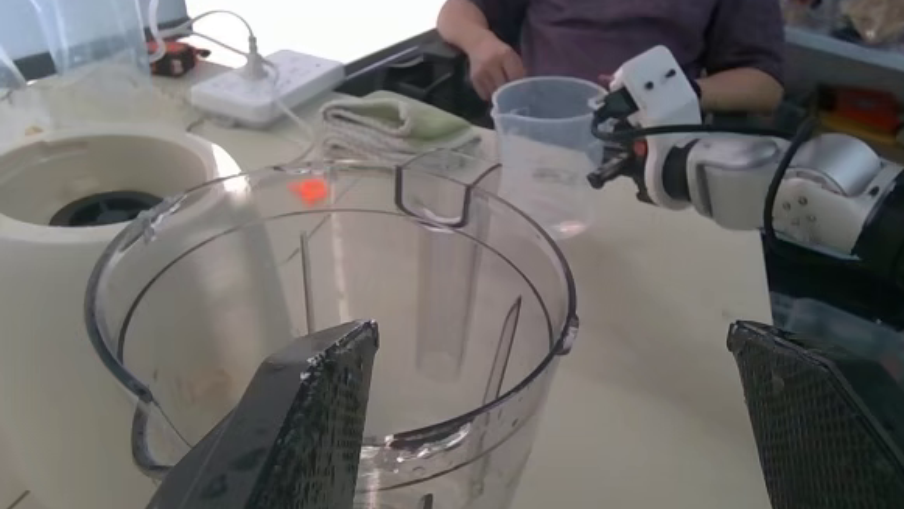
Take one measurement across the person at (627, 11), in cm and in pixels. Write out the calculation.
True span: about 58.0 cm
Edges: (444, 6), (782, 16)
Span in the image = sqrt((782 - 444)^2 + (16 - 6)^2) = 338 px
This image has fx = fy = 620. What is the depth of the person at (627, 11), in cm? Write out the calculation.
Depth = focal length * true span / span in the image = 620 * 58.0 / 338 = 106.4 cm
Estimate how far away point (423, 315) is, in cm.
25.2
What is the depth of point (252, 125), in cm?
63.7
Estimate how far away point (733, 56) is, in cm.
105.1
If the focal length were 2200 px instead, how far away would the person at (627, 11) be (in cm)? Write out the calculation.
Depth = focal length * true span / span in the image = 2200 * 58.0 / 338 = 377.5 cm
